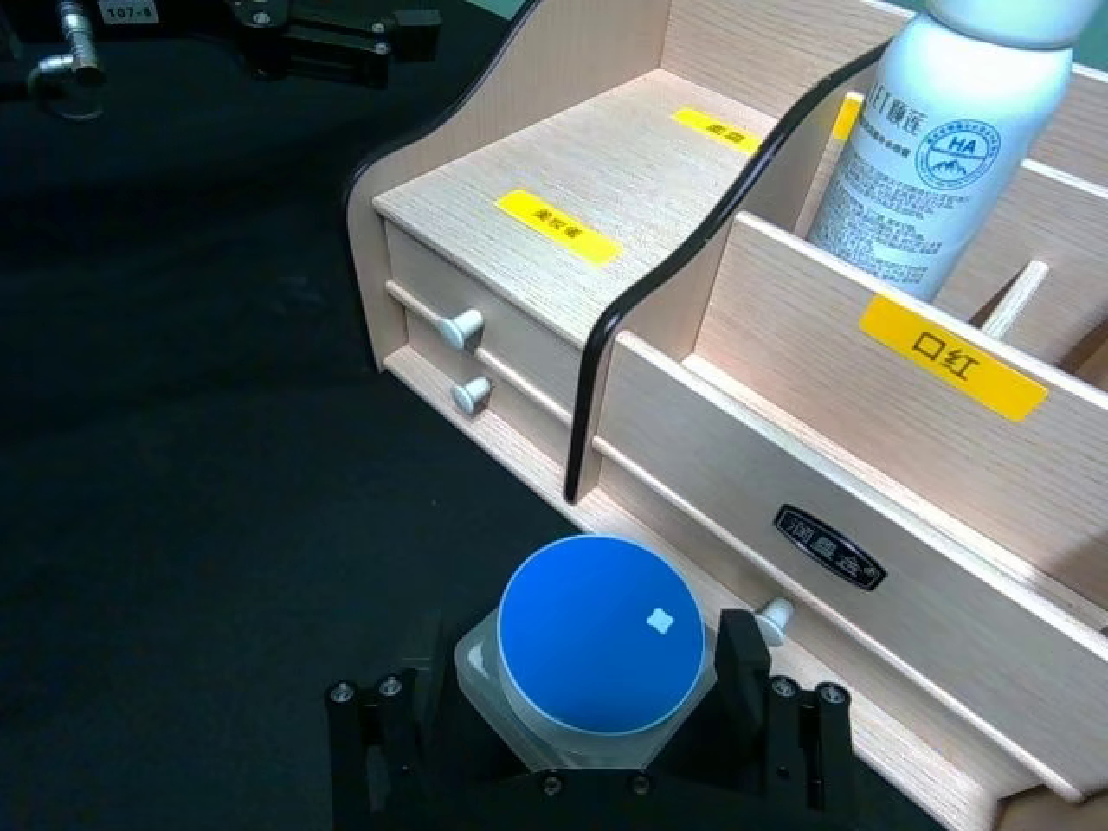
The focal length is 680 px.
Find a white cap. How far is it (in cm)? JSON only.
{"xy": [1051, 33], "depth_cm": 15.2}
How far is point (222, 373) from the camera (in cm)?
29.4
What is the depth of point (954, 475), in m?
0.20
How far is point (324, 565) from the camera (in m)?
0.24
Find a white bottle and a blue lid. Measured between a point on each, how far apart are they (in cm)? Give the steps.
White bottle: at (972, 82), depth ≈ 15.9 cm
Blue lid: at (598, 622), depth ≈ 17.5 cm
Difference in the image plane ≈ 15.8 cm
Depth difference = 17.5 - 15.9 = 1.6 cm
Distance = sqrt(difference in the image plane^2 + depth difference^2) = sqrt(15.8^2 + 1.6^2) = 15.9 cm
